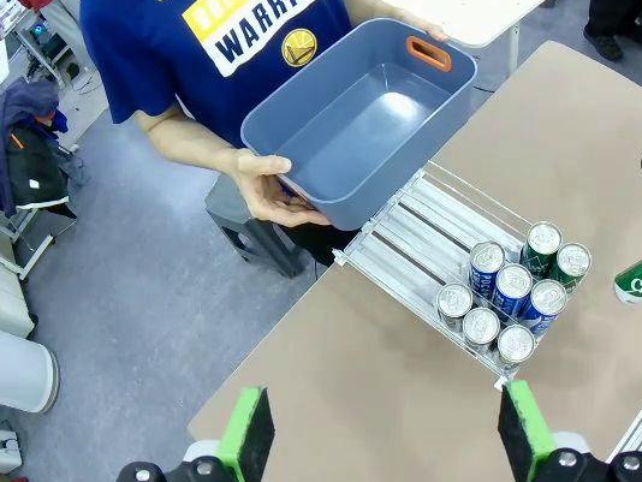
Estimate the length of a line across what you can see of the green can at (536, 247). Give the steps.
Real size ≈ 4.8 cm
Endpoints: (525, 242), (555, 255)
Size in pixels = √((555 - 525)² + (255 - 242)²) = 33 px
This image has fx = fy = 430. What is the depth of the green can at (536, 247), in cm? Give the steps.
Distance from the camera = focal length · real size / size in pixels = 430 · 4.8 / 33 = 62.5 cm
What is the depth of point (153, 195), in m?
2.139
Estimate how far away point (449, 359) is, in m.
0.701
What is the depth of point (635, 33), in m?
2.008
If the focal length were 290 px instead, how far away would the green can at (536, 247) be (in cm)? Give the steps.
Distance from the camera = focal length · real size / size in pixels = 290 · 4.8 / 33 = 42.2 cm
